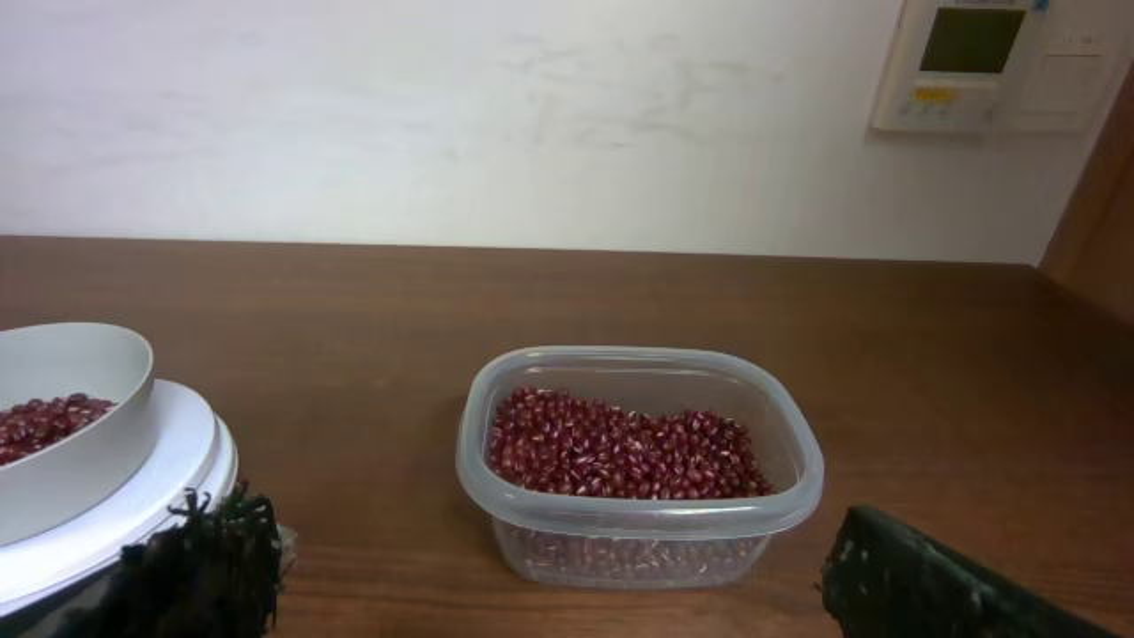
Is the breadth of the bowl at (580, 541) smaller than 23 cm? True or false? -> True.
